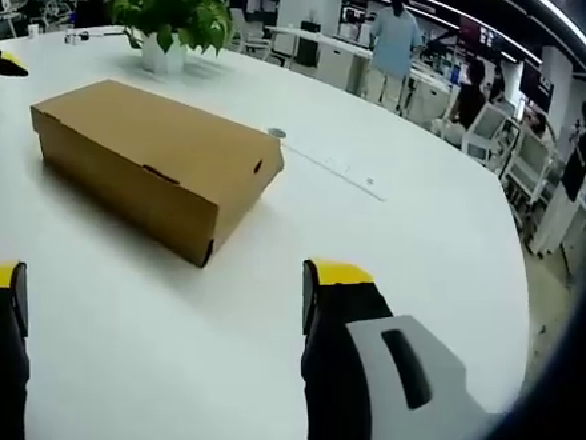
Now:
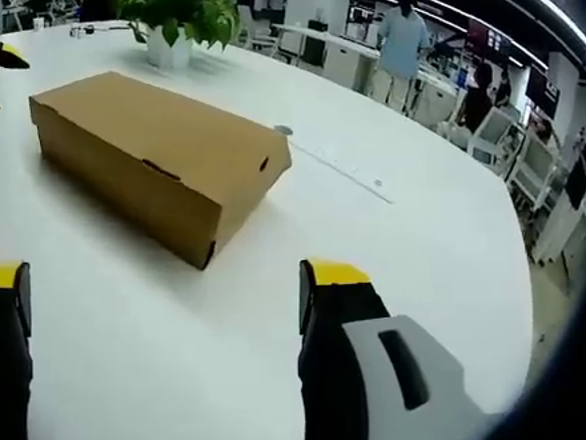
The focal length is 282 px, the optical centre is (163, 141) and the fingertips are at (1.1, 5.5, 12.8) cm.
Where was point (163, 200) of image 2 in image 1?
[162, 203]
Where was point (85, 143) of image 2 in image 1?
[86, 149]
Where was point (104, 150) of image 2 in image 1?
[105, 156]
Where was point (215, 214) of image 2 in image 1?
[212, 214]
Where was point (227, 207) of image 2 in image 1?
[223, 208]
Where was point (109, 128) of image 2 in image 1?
[109, 135]
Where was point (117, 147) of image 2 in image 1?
[118, 153]
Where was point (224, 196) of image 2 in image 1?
[220, 197]
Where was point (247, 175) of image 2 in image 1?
[241, 177]
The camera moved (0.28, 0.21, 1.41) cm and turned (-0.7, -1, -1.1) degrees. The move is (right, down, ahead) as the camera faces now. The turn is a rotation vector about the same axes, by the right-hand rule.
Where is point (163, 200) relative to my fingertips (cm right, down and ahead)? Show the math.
Same point in image 1: (162, 203)
Lens distortion: small
With the camera's turn undone = (162, 203) rotated by (0.7, 1, 1.1) degrees = (166, 199)
Shift in x = 166 − 163 = 3 px, too small to triangulate
Estimated depth ≈ 23.9 cm
Right of the camera = (x − centre x) × depth ÷ focal length = (163 − 163) × 23.9 ÷ 282 = 0.0 cm
Down from the camera = (y − centre y) × depth ÷ focal length = (200 − 141) × 23.9 ÷ 282 = 5.0 cm
Offset = (right, down, depth) − fingertips = (0.0, 5.0, 23.9) − (1.1, 5.5, 12.8) = (-1.1, -0.5, 11.1) cm
Is that point where the fingertips would close? no
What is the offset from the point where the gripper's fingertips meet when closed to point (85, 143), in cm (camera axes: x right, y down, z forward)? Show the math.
Same point in image 1: (86, 149)
Lens distortion: small
With the camera's turn undone = (86, 149) rotated by (0.7, 1, 1.1) degrees = (91, 144)
Shift in x = 91 − 85 = 6 px, too small to triangulate
Estimated depth ≈ 29.1 cm
Right of the camera ≈ -8.3 cm
Down from the camera ≈ 0.2 cm
Offset = (right, down, depth) − fingertips = (-8.3, 0.2, 29.1) − (1.1, 5.5, 12.8) = (-9.4, -5.3, 16.3) cm
Is that point where the fingertips would close? no
